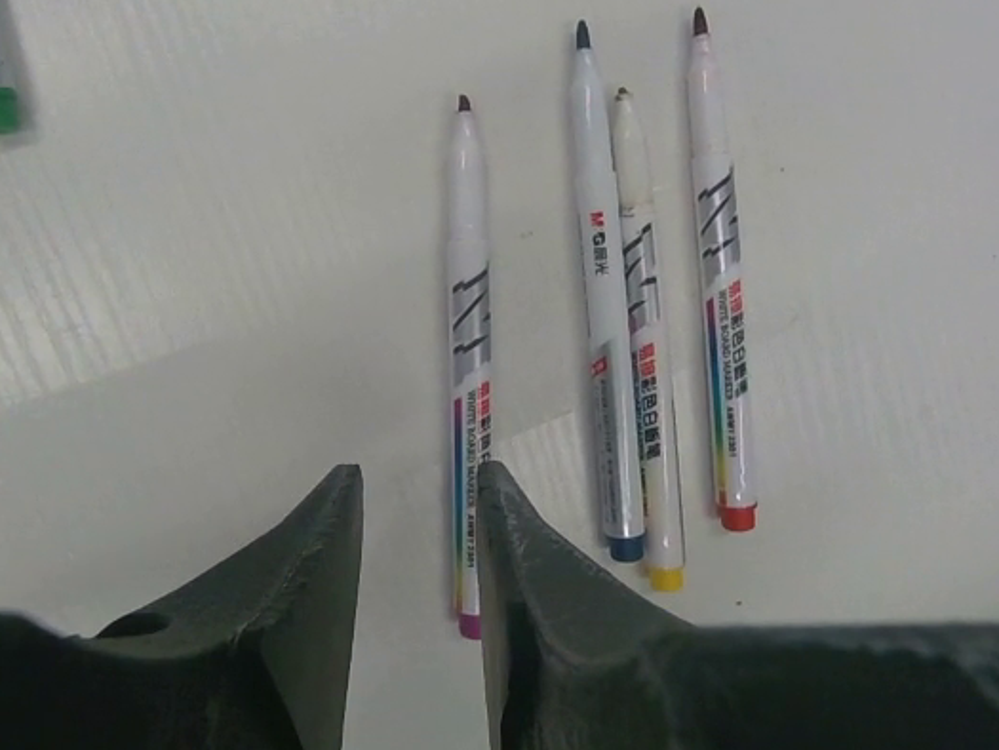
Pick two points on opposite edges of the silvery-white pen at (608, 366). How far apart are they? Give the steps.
Physical size ≈ 13.4 cm
Edges: (582, 21), (624, 560)
Size in the image = sqrt((624 - 582)^2 + (560 - 21)^2) = 541 px
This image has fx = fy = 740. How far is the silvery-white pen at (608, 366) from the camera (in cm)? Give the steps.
Depth = focal length * physical size / size in the image = 740 * 13.4 / 541 = 18.3 cm
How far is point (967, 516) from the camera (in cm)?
22.4
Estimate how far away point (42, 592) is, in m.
0.169
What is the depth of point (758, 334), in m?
0.200
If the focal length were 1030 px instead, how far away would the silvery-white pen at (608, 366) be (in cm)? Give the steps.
Depth = focal length * physical size / size in the image = 1030 * 13.4 / 541 = 25.5 cm
